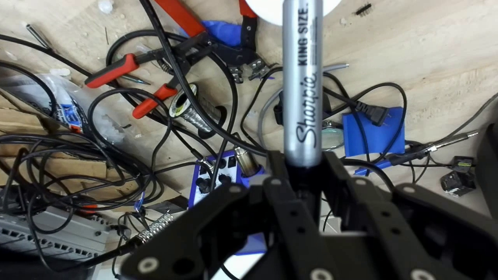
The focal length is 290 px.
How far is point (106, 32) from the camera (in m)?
0.317
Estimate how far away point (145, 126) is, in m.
0.443
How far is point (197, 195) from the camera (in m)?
0.481
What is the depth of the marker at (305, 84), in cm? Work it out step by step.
Real size ≈ 1.9 cm
Edge pixels: (283, 84), (322, 84)
Apparent size = 322 − 283 = 39 px
Depth = focal length × real size / apparent size = 290 × 1.9 / 39 = 14.1 cm
